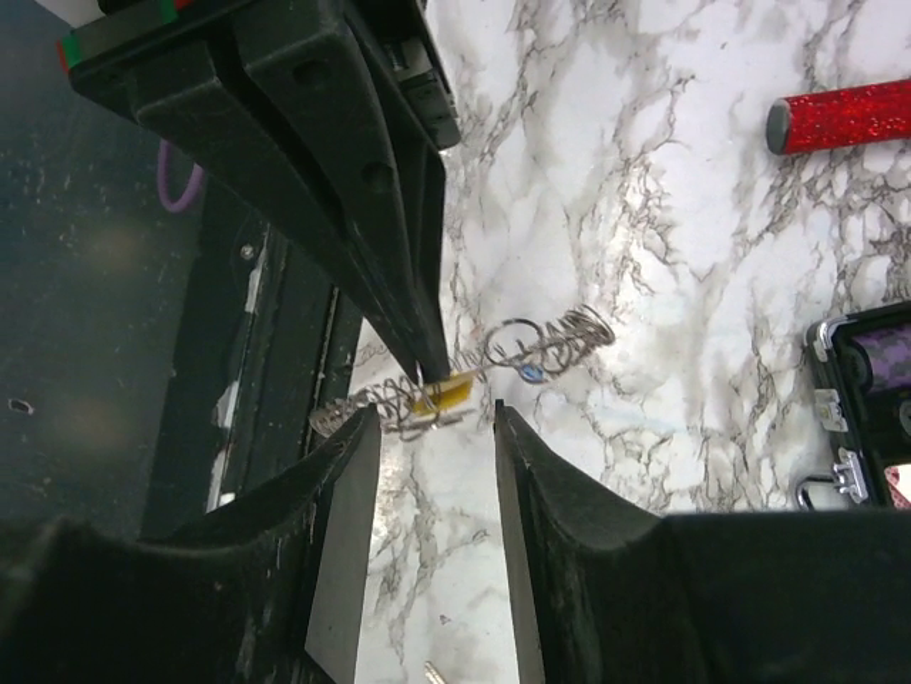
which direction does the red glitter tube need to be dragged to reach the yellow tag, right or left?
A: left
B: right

A

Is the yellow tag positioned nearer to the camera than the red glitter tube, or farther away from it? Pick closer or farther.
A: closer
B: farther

A

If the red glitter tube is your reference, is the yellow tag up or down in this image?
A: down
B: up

A

